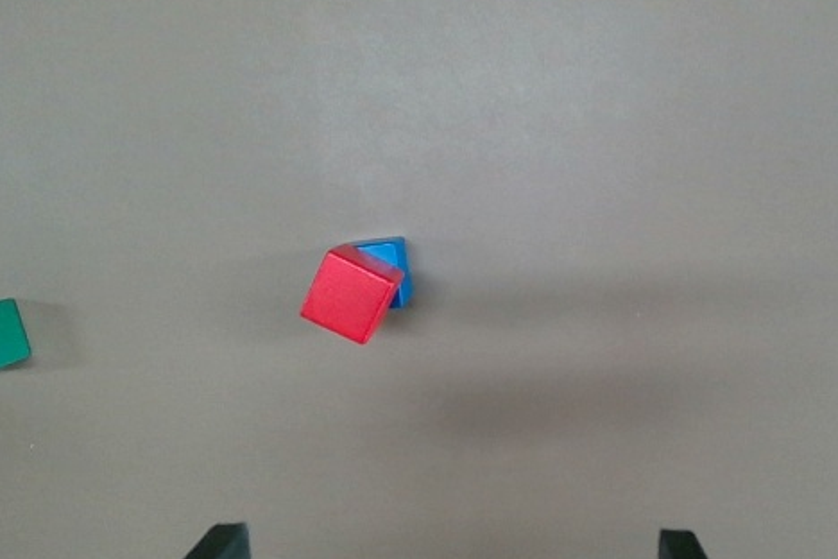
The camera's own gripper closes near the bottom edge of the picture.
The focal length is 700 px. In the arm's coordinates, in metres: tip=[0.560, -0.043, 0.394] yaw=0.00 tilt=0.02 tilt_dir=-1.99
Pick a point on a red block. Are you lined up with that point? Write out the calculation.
Red block: at (351, 292)
Going straight down, the gripper lands at: (492, 298)
Offset right in the image ≈ -0.091 m
Offset up in the image ≈ 0.019 m
Image right, in the arm's axes = (cos(yaw), sin(yaw)) = (cos(0.00), sin(0.00)) = (1.000, 0.000)
Image up, in the arm's axes = (-sin(yaw), cos(yaw)) = (0.000, 1.000)
Move = offset right × image right + offset up × image up = -0.091 × (1.000, 0.000) + 0.019 × (0.000, 1.000) = (-0.091, 0.019) m
Target = tip + move = (0.560, -0.043) + (-0.091, 0.019) = (0.469, -0.024) m
Distance to move = √((-0.091)² + 0.019²) = 0.093 m
Lined up (within 0.02 m)? 0.093 ≥ 0.02, so no
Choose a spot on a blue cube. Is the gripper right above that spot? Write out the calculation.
Blue cube: at (387, 248)
Going straight down, the gripper lands at: (492, 298)
Offset right in the image ≈ -0.075 m
Offset up in the image ≈ 0.044 m
Image right, in the arm's axes = (cos(yaw), sin(yaw)) = (cos(0.00), sin(0.00)) = (1.000, 0.000)
Image up, in the arm's axes = (-sin(yaw), cos(yaw)) = (0.000, 1.000)
Move = offset right × image right + offset up × image up = -0.075 × (1.000, 0.000) + 0.044 × (0.000, 1.000) = (-0.075, 0.044) m
Target = tip + move = (0.560, -0.043) + (-0.075, 0.044) = (0.485, 0.001) m
Distance to move = √((-0.075)² + 0.044²) = 0.087 m
Lined up (within 0.02 m)? 0.087 ≥ 0.02, so no
